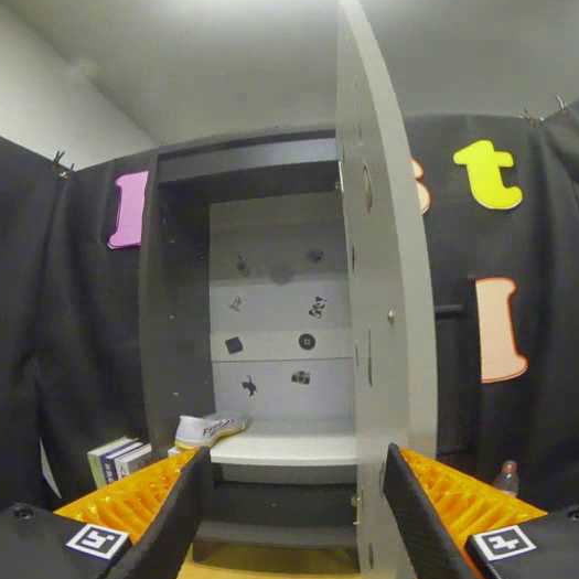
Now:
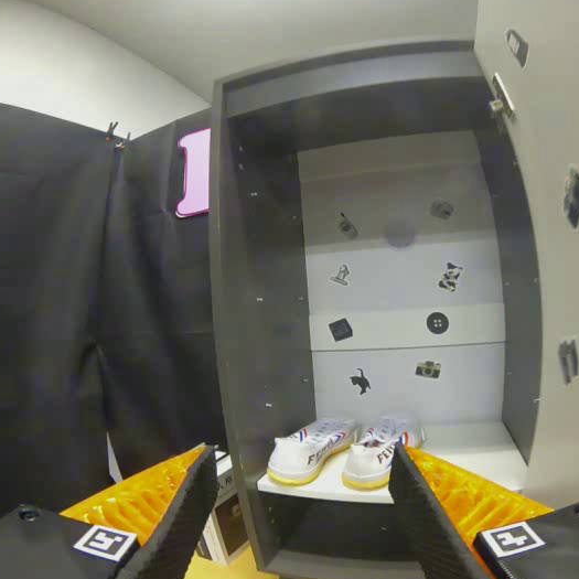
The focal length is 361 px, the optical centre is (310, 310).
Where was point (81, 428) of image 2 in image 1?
[18, 425]
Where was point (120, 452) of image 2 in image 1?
[50, 448]
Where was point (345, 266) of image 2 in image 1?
[239, 296]
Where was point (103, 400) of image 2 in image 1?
[37, 402]
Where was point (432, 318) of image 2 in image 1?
[303, 338]
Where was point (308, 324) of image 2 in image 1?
[209, 341]
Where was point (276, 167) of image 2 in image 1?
[192, 216]
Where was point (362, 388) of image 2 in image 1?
[250, 391]
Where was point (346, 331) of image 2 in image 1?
[238, 346]
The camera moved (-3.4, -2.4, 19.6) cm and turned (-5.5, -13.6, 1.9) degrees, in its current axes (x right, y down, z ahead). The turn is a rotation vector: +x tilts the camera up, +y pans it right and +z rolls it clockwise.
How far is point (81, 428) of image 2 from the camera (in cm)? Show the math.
Same point in image 1: (18, 425)
Lens distortion: too large to triangulate
Estimated depth ~ 78.4 cm
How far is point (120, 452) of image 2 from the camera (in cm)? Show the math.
Same point in image 1: (50, 448)
Lens distortion: too large to triangulate
Estimated depth ~ 84.0 cm
